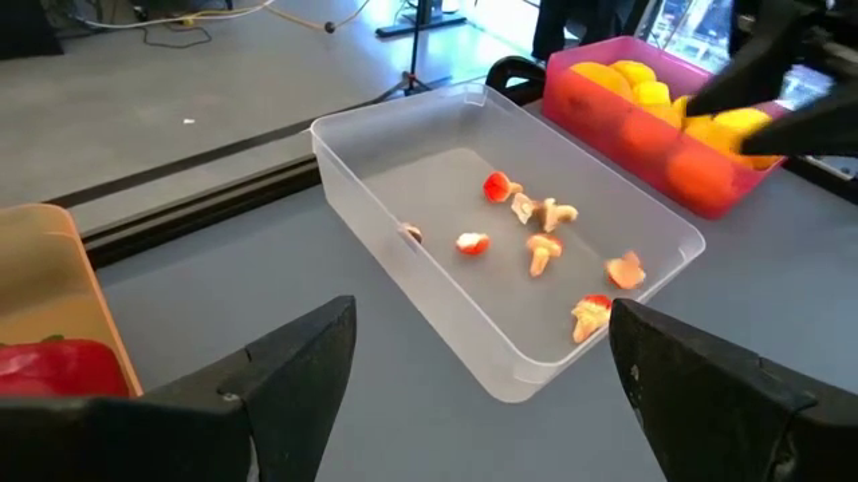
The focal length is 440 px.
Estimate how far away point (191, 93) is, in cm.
207.4
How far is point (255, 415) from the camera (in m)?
0.067
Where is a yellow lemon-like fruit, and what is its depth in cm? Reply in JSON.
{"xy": [599, 74], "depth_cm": 48.8}
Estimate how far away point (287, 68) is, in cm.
237.8
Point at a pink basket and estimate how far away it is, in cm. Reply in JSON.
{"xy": [687, 169], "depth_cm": 42.5}
